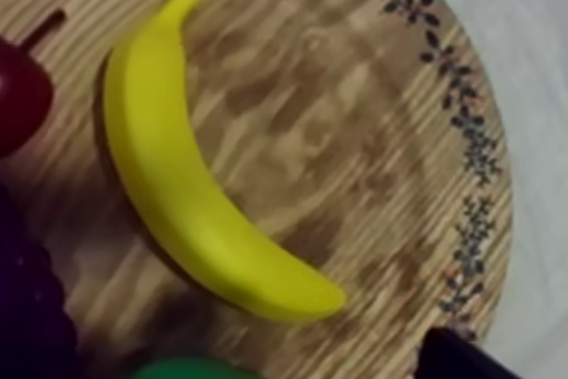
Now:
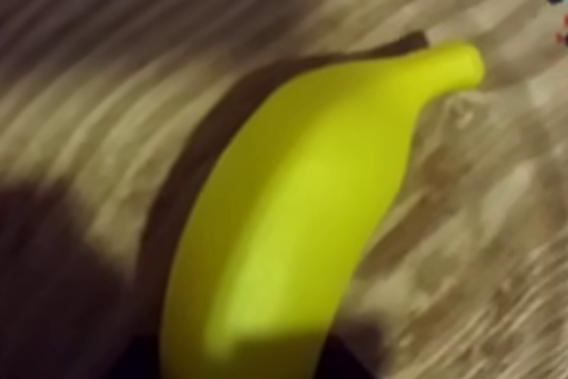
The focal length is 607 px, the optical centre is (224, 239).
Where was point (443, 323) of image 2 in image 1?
[332, 164]
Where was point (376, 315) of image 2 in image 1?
[285, 158]
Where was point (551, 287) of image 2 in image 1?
[405, 139]
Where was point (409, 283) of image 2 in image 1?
[301, 138]
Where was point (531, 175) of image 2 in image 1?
[367, 70]
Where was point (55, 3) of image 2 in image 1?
[91, 8]
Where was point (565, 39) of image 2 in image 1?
out of view
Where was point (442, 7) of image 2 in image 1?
out of view
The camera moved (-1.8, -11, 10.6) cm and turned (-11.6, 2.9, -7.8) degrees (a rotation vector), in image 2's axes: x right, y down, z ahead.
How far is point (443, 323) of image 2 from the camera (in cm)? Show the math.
In image 1: (332, 164)
Lens distortion: too large to triangulate
Depth ≈ 16.5 cm
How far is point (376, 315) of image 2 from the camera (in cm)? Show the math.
In image 1: (285, 158)
Lens distortion: small
With the camera's turn undone = (285, 158) rotated by (11.6, -2.9, 7.8) degrees = (276, 36)
Shift in y = 36 - 315 = -279 px
Pixels from centre = 36 - 239 = -203 px
Depth = (focal length · move down - pixels from centre · move ahead) / shift = (607 · (-11) - (-203) · 10.6) / (-279) = (-6677 - (-2151.8)) / (-279) = -4525.2 / (-279) = 16.2 cm
